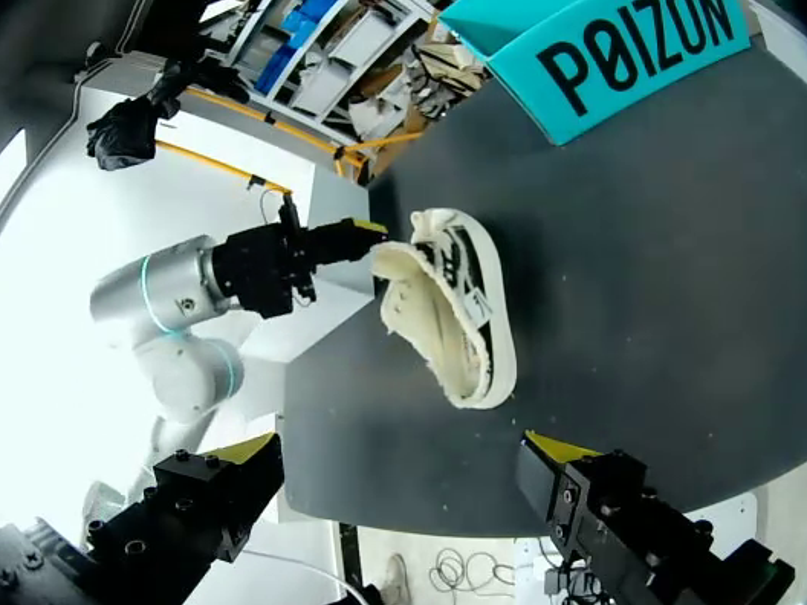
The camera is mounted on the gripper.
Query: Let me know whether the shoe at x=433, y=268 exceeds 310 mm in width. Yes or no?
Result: no
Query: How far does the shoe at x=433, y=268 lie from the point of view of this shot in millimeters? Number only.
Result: 307
